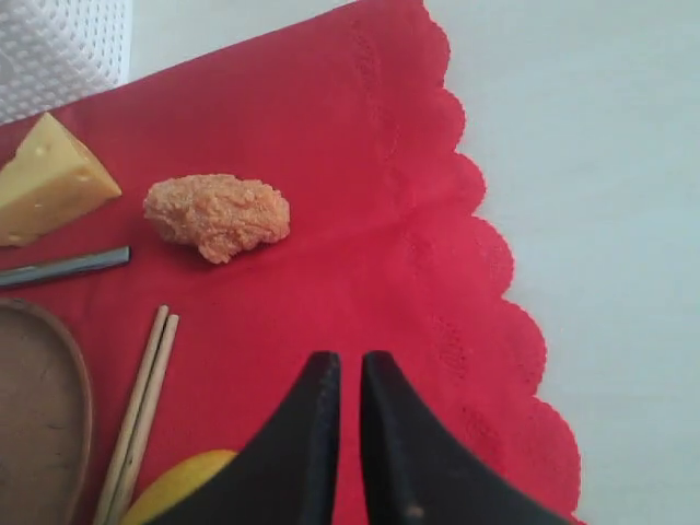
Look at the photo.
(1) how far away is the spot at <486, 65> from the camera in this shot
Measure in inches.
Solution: 10.9 inches
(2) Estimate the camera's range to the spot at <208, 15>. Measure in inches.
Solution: 13.5 inches
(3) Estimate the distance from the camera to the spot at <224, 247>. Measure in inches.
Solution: 9.6 inches
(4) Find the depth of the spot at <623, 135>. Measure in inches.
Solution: 9.5 inches
